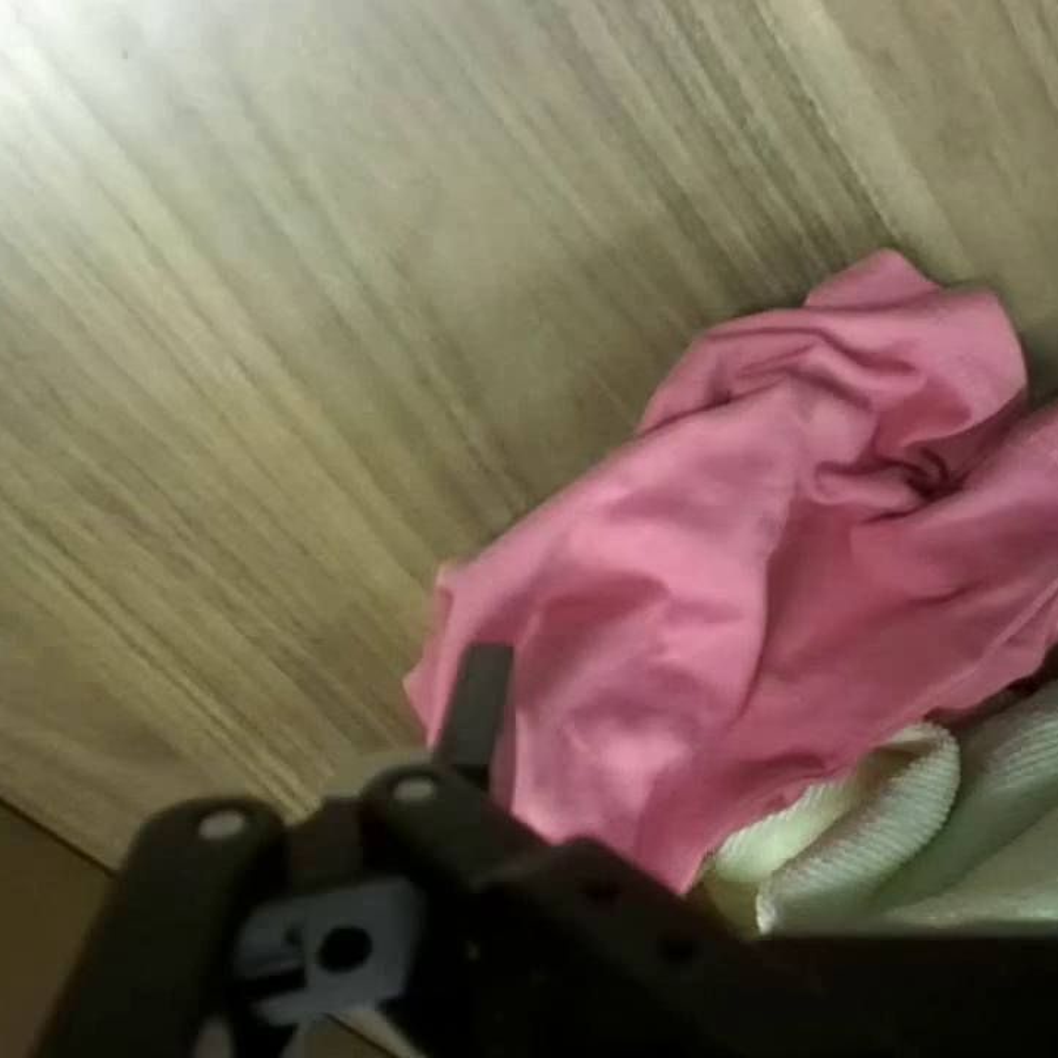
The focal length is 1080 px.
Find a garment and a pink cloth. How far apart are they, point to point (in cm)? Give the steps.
Garment: pixel (967, 832), depth ≈ 27.1 cm
Pink cloth: pixel (783, 585), depth ≈ 27.9 cm
Difference across the image ≈ 7.6 cm
Depth difference = 27.9 - 27.1 = 0.8 cm
Distance = √(difference across the image² + depth difference²) = √(7.6² + 0.8²) = 7.6 cm
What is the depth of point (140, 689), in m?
0.305
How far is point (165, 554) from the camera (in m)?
0.289
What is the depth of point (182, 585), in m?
0.293
